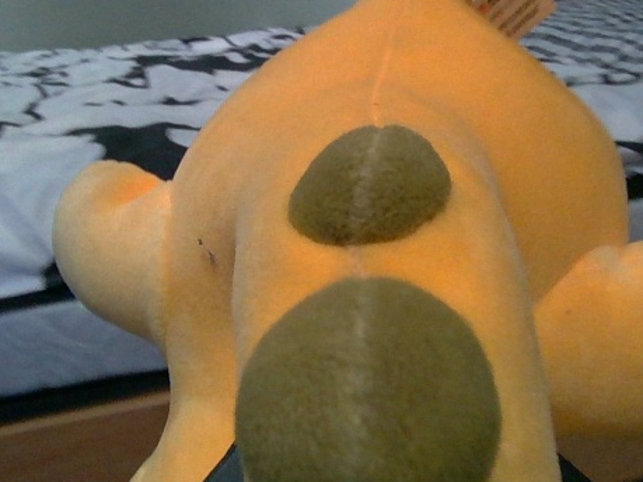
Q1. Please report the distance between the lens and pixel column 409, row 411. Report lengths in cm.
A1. 5.6 cm

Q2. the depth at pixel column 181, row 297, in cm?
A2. 12.5 cm

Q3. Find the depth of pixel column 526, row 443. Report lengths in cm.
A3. 6.2 cm

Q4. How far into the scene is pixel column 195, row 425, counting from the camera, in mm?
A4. 116 mm

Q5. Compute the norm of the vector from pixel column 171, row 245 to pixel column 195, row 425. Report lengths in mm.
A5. 40 mm

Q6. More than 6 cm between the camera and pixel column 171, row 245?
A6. Yes

